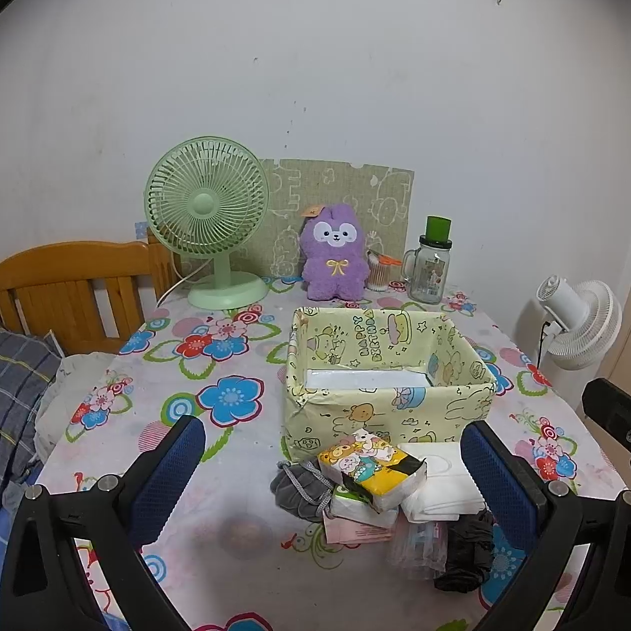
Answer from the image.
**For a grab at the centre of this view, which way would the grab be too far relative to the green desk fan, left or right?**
right

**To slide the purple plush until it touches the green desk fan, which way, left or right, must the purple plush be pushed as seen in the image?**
left

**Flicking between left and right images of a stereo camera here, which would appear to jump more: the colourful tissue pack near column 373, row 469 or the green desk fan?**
the colourful tissue pack

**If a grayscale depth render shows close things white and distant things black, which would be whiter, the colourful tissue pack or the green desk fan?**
the colourful tissue pack

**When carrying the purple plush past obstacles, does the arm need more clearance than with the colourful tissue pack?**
yes

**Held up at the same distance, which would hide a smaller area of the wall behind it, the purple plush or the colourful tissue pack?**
the colourful tissue pack

